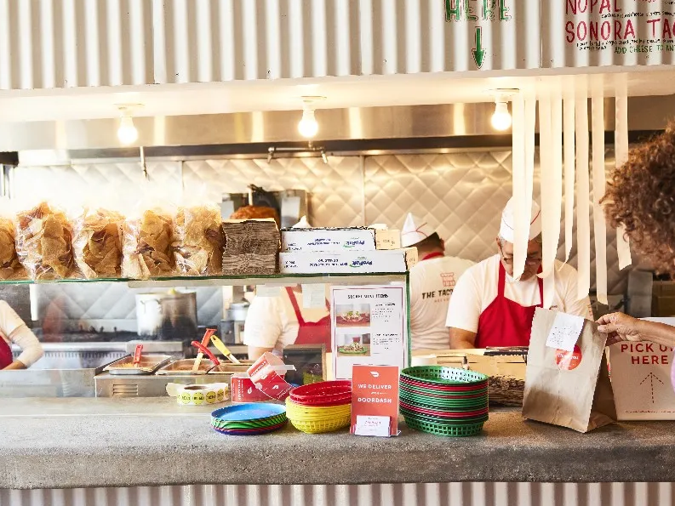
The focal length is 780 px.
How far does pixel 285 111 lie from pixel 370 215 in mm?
1811

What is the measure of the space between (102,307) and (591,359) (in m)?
4.91

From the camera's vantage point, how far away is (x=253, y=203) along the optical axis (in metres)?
6.13

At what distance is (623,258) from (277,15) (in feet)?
4.87

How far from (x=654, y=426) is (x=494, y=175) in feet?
13.4

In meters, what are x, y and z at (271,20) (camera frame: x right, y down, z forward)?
(-0.21, -0.73, 2.47)

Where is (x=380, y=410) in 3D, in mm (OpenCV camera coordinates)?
(126, 465, 2284)

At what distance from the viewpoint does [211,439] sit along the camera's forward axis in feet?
7.49

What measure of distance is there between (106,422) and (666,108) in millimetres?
3324

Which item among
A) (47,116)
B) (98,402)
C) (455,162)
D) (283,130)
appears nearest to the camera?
(98,402)

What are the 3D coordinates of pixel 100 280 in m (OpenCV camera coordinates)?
(-0.77, 0.09, 2.53)

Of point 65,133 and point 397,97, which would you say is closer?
point 397,97

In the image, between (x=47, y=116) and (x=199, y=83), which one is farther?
(x=47, y=116)

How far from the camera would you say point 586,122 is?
2901 millimetres

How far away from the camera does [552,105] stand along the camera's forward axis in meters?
2.91

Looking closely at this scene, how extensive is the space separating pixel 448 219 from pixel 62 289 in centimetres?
332

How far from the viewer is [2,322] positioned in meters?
3.00

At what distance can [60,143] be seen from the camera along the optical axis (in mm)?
4589

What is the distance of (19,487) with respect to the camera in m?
2.28

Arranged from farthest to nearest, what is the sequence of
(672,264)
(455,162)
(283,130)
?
(455,162), (283,130), (672,264)

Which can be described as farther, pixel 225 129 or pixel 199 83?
pixel 225 129

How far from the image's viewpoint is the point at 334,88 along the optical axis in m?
2.71

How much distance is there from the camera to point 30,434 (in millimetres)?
2401
